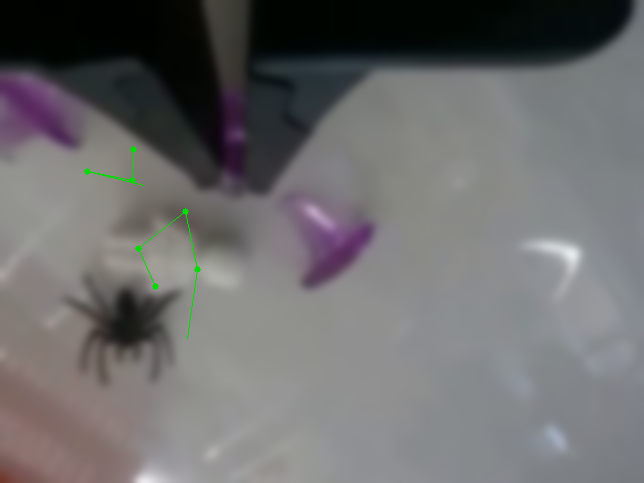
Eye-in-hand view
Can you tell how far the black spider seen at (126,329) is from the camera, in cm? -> 12.7 centimeters
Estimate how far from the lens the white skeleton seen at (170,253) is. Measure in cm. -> 11.6 centimeters
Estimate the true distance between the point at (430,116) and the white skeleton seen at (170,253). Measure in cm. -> 7.0 centimeters
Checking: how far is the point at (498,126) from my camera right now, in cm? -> 11.5 centimeters
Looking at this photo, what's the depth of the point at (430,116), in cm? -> 11.2 centimeters
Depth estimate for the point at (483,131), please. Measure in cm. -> 11.5 centimeters
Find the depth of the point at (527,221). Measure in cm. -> 12.6 centimeters
